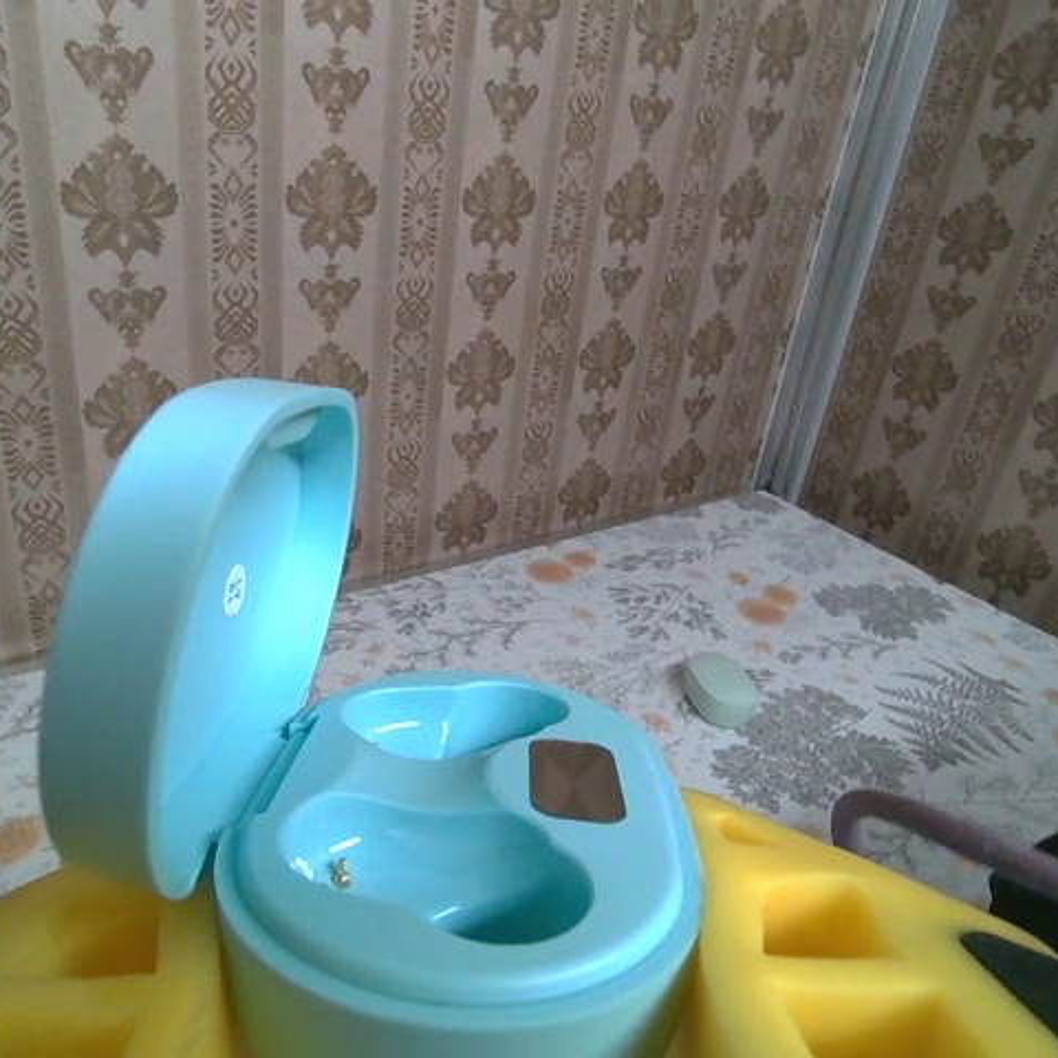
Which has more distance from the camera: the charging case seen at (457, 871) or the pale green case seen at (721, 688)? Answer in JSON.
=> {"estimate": "pale green case"}
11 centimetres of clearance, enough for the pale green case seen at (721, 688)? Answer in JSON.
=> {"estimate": true}
